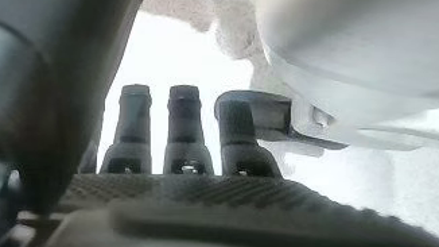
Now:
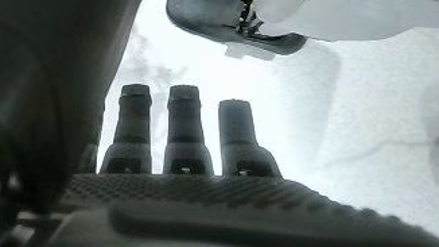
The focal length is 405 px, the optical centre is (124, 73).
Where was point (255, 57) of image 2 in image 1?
[305, 154]
